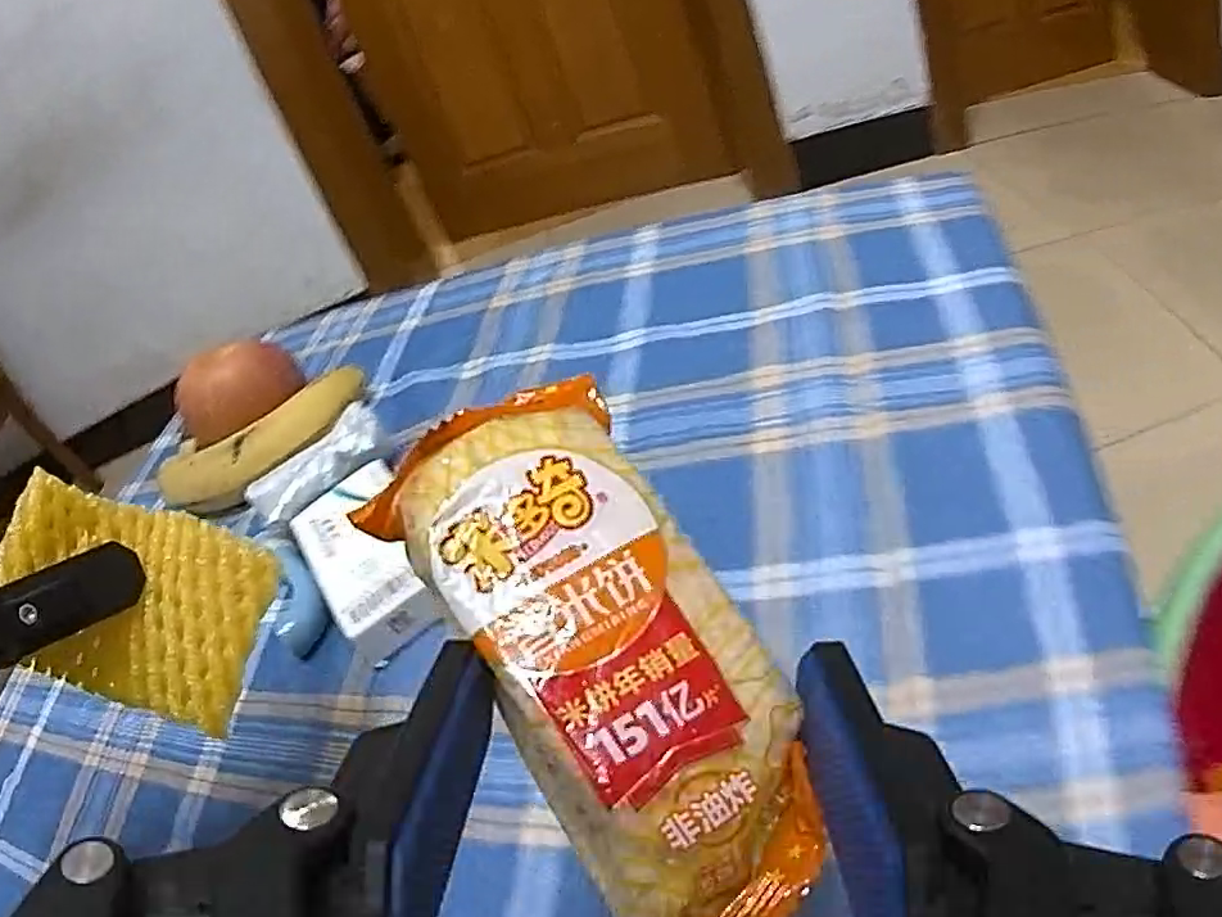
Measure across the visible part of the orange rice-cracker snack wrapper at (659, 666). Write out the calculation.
Real span: about 4.1 cm
Edge pixels: (518, 749), (744, 617)
Span in the image = sqrt((744 - 518)^2 + (749 - 617)^2) = 262 px
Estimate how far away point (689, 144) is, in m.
1.79
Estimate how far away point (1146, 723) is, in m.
0.17
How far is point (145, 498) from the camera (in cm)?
43.5
